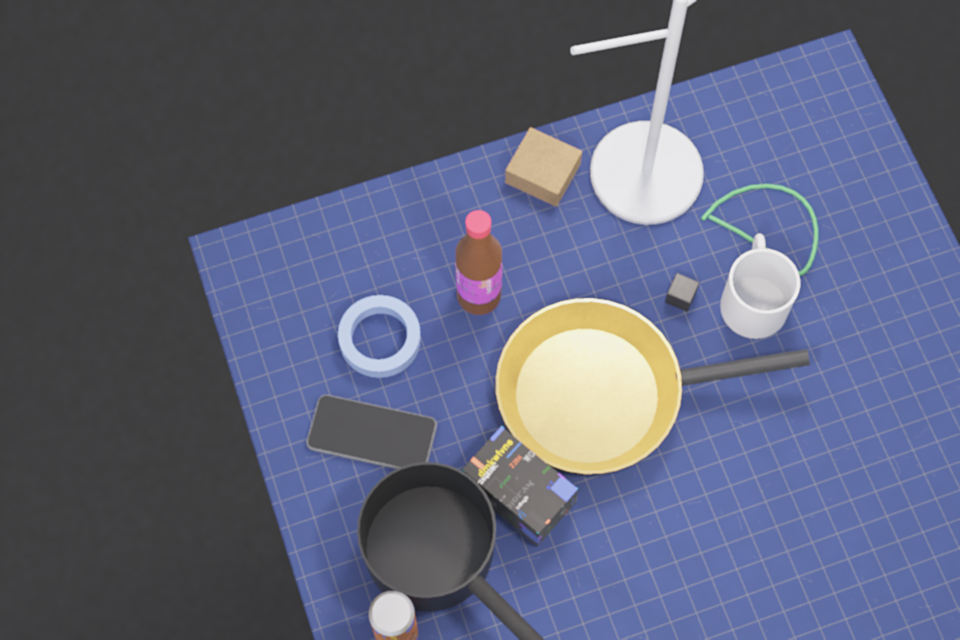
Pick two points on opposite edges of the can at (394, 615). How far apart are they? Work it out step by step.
Actual span ≈ 5.3 cm
Opposite edges: (369, 615), (414, 615)
Apparent span = 414 - 369 = 45 px
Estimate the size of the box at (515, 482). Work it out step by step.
Actual span ≈ 13.4 cm
Opposite edges: (478, 451), (560, 520)
Apparent span = sqrt((560 - 478)^2 + (520 - 451)^2) = 107 px
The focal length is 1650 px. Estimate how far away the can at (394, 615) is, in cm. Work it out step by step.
Depth = focal length * actual span / apparent span = 1650 * 5.3 / 45 = 194.3 cm
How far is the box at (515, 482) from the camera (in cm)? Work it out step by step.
Depth = focal length * actual span / apparent span = 1650 * 13.4 / 107 = 206.6 cm
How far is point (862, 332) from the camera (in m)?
2.211
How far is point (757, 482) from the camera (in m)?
2.134
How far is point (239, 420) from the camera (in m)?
3.145
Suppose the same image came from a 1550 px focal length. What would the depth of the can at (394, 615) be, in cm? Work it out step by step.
Depth = focal length * actual span / apparent span = 1550 * 5.3 / 45 = 182.6 cm
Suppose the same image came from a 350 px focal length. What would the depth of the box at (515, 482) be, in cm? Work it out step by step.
Depth = focal length * actual span / apparent span = 350 * 13.4 / 107 = 43.8 cm
